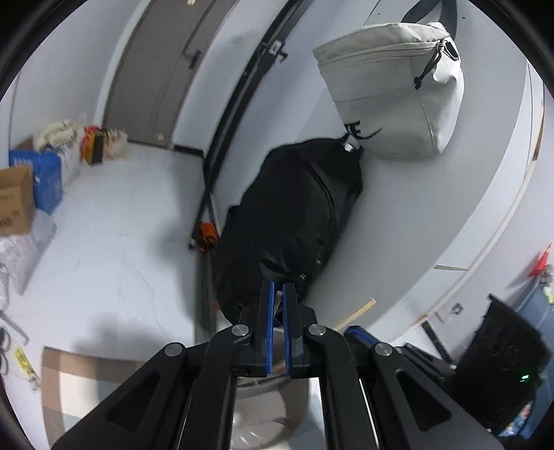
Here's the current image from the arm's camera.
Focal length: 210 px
Input: Need depth of the surface at (120, 308) from the camera. Measure in millimetres. Answer in JSON.
Output: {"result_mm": 597}
Input: how far away is the surface at (166, 252) from the camera in this shot
Measure in millimetres. Answer in JSON.
Output: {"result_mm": 918}
Input: Looking at this photo, what's the depth of the surface at (305, 214) (millimetres)? Answer in JSON.
Output: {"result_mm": 326}
Input: what is distance of the surface at (395, 179) to the camera
Measure in millimetres. Answer in JSON.
Output: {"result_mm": 325}
Input: What depth would a depth sensor at the camera report for the surface at (368, 197) (millimetres)? Answer in JSON.
Output: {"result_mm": 373}
